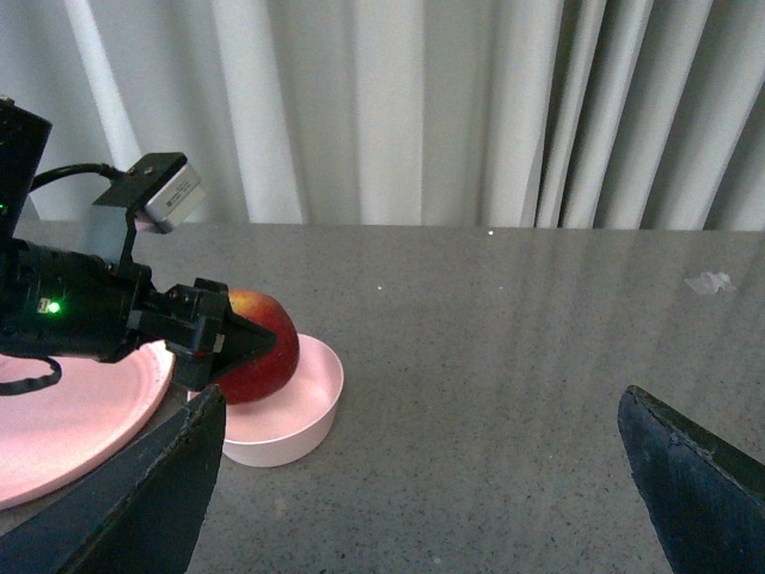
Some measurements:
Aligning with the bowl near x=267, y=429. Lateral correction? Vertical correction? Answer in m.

Left 0.104 metres, down 0.223 metres

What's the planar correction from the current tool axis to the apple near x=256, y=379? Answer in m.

Left 0.102 metres, down 0.161 metres

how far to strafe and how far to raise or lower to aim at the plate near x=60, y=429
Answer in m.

Left 0.276 metres, down 0.224 metres

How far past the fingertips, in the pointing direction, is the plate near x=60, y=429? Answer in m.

About 0.205 metres

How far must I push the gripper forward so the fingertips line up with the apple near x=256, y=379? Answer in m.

About 0.195 metres

